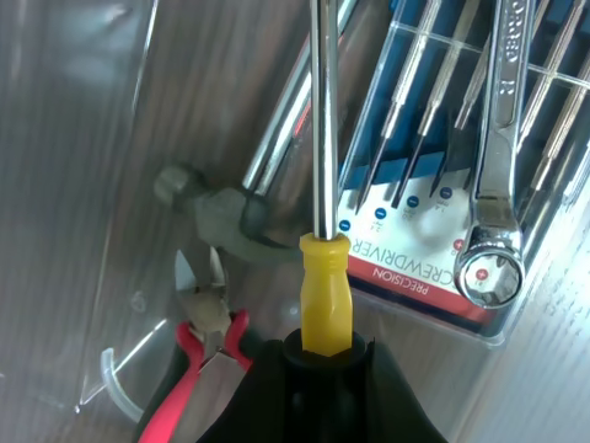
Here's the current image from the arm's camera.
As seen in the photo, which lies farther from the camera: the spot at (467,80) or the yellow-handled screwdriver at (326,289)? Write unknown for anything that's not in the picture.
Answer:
The spot at (467,80).
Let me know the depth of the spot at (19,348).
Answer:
Approximately 19.9 cm.
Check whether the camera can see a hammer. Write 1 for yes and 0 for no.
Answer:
1
